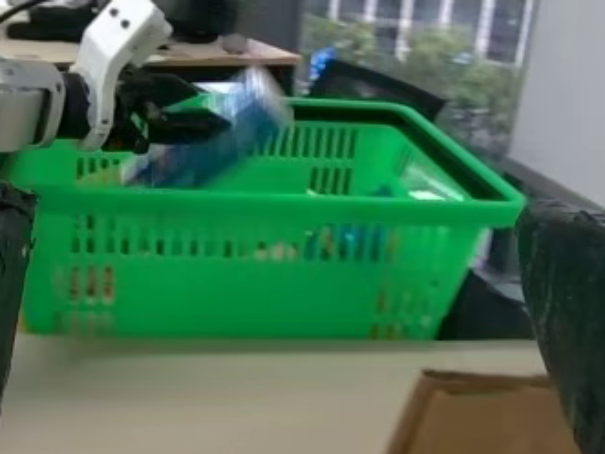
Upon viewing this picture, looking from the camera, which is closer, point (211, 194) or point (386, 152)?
point (211, 194)

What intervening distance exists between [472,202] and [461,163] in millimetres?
89

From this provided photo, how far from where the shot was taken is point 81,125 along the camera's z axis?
0.474m

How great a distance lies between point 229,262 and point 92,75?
15.9cm

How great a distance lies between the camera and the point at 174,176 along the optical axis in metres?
0.542

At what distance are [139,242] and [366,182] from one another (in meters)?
0.340

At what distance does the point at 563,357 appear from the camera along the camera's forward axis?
94 millimetres

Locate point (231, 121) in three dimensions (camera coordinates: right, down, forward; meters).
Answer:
(-0.054, -0.079, 0.540)

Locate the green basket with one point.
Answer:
(264, 229)

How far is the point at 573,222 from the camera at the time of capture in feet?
0.304

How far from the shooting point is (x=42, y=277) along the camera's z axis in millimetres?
470

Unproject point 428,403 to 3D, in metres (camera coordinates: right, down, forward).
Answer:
(0.050, 0.071, 0.308)

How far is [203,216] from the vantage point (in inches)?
18.71

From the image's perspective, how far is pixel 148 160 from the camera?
544mm

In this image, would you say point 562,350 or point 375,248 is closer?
point 562,350

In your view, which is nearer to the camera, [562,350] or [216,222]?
[562,350]

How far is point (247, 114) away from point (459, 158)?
0.186m

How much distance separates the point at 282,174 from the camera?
740 millimetres
